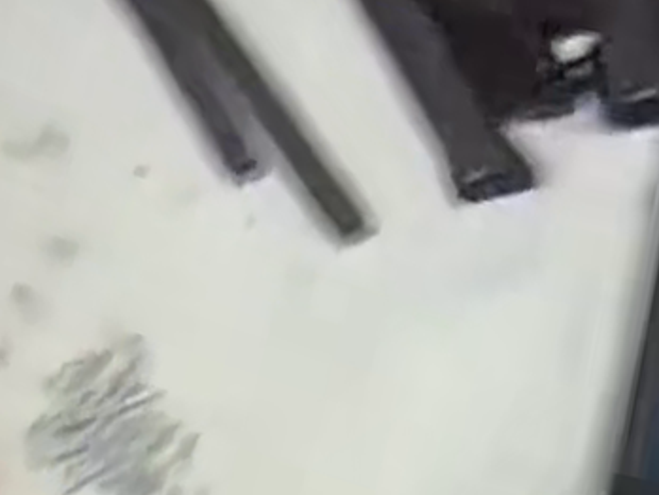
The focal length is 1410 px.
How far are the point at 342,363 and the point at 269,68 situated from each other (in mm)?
124

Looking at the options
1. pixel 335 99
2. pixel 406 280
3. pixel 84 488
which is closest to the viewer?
pixel 84 488

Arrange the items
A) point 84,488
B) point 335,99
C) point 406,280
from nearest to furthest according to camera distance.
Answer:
point 84,488 → point 406,280 → point 335,99

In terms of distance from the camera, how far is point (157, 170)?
0.431 meters

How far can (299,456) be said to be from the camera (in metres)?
0.376

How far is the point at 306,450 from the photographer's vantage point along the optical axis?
378 millimetres

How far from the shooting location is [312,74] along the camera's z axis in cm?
47.5

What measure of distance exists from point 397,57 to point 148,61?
85 mm

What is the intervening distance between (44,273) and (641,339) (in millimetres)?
171

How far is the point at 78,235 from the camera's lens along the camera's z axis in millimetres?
415

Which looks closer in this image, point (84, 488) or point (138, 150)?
point (84, 488)

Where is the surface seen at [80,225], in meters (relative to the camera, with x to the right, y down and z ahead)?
(-0.074, -0.006, 0.417)

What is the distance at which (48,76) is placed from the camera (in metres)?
0.457

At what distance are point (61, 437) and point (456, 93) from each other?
182mm

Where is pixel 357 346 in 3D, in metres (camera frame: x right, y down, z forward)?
(0.008, 0.028, 0.401)

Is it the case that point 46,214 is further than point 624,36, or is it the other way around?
point 624,36

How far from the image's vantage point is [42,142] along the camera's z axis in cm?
43.8

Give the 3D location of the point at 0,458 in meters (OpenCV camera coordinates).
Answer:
(-0.086, 0.055, 0.368)

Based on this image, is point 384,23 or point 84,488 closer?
point 84,488

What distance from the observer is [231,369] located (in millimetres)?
390

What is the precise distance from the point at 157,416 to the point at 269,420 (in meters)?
0.030

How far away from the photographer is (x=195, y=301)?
403 mm

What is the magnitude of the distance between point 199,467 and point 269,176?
4.20 inches
